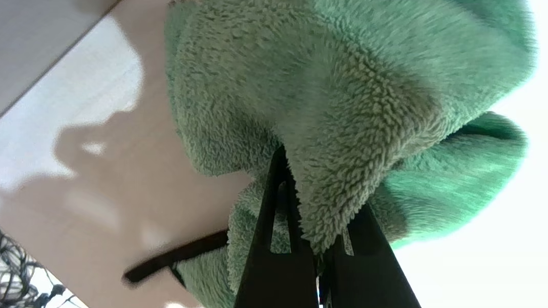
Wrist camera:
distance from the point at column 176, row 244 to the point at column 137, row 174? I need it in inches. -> Measured in 3D, the distance from the point at column 176, row 244 to the point at column 137, row 174 is 1.6 inches.
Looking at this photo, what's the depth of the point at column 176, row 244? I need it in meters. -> The range from the camera to the point at column 176, row 244 is 0.168 meters.
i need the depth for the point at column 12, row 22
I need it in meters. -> From where the picture was taken, the point at column 12, row 22 is about 0.120 meters away.
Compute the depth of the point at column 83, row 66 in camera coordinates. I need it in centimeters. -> Relative to the camera, the point at column 83, row 66 sits at a depth of 15.0 centimeters.
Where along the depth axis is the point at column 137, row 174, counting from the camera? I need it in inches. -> From where the picture was taken, the point at column 137, row 174 is about 6.3 inches away.
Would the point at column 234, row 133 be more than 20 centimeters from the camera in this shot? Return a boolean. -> False
